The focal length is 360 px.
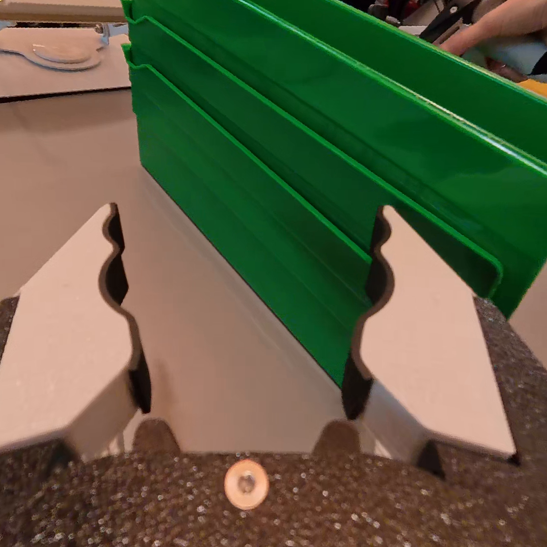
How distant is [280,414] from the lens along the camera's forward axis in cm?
21.9

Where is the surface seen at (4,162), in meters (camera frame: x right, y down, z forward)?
(-0.223, -0.092, 0.272)

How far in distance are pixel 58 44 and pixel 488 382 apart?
20.93 inches

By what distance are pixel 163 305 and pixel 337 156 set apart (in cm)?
15.1

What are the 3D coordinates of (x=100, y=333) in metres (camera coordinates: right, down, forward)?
(-0.038, 0.013, 0.076)

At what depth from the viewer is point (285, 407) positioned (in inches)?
8.77

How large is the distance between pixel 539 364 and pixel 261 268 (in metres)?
0.176

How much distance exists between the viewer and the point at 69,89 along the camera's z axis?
0.357 metres

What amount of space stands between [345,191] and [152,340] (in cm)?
14.6

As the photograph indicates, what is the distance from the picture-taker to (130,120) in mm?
360

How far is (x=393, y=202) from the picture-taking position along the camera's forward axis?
0.146 metres

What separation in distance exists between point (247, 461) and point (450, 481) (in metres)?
0.031

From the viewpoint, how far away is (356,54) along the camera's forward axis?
8.69 inches

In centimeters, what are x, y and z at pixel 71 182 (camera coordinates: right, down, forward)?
(-16.9, -7.6, 28.0)

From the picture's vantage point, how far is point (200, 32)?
0.185 metres

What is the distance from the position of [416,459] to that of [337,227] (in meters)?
0.120

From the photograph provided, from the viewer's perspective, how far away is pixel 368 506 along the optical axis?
0.052m

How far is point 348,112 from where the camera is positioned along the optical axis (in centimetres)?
14.4
